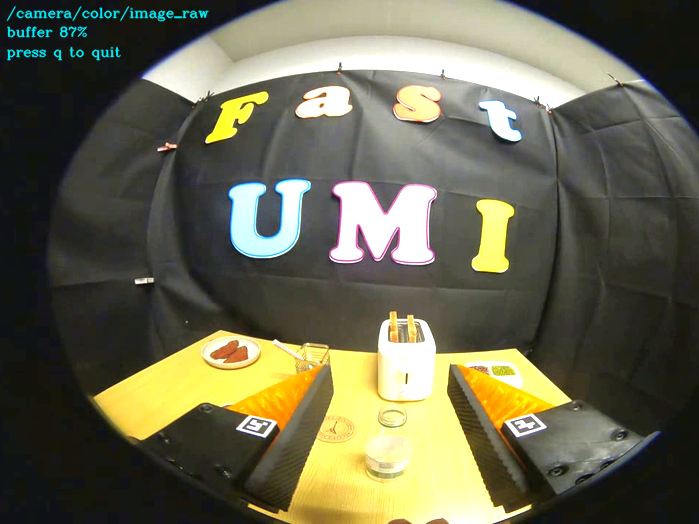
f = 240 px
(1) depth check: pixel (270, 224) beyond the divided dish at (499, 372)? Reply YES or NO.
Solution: YES
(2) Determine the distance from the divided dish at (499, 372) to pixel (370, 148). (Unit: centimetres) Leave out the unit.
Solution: 91.0
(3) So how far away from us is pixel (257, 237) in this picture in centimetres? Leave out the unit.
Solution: 82.0
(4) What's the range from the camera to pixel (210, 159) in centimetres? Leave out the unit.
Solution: 85.2
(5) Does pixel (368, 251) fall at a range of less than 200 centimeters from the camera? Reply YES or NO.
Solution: YES
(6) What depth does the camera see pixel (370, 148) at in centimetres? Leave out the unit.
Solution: 76.5
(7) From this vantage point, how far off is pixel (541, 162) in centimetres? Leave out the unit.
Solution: 68.4
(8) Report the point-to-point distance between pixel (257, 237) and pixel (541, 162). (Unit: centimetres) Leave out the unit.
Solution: 120.0
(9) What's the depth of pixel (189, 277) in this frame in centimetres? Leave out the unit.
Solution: 88.9
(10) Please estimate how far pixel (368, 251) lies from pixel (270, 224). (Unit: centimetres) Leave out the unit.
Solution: 36.5
